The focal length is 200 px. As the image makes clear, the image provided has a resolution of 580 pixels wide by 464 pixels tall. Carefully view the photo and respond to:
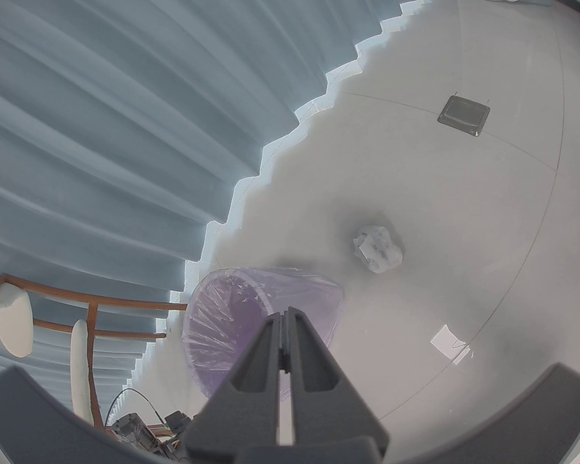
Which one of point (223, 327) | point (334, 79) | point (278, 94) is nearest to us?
point (223, 327)

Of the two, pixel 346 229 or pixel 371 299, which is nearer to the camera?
pixel 371 299

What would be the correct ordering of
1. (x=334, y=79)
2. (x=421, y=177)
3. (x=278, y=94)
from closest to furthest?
(x=421, y=177) < (x=278, y=94) < (x=334, y=79)

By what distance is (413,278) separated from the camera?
1.190 ft

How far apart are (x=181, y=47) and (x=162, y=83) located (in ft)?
0.363

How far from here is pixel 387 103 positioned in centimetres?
49.5

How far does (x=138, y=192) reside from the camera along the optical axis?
1.713ft

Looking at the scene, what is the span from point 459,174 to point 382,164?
192 millimetres

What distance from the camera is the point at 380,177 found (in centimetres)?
46.0

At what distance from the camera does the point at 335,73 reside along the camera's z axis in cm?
64.8

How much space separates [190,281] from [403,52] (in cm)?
127.5

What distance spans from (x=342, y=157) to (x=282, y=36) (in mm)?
426

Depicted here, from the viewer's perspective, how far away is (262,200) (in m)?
0.684

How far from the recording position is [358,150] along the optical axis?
517 millimetres

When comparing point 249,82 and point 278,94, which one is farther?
point 278,94

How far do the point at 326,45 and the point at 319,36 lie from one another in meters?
0.049

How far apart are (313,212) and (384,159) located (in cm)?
24.2

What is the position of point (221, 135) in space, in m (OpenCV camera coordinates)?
(-0.212, -0.294, 0.540)

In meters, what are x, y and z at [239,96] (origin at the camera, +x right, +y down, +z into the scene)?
(-0.158, -0.415, 0.509)

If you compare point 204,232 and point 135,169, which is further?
point 204,232

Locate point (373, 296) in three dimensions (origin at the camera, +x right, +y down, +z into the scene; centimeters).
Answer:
(18.1, 14.2, 40.0)

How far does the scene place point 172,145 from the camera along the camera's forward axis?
0.518 meters

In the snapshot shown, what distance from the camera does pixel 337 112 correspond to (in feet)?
1.960
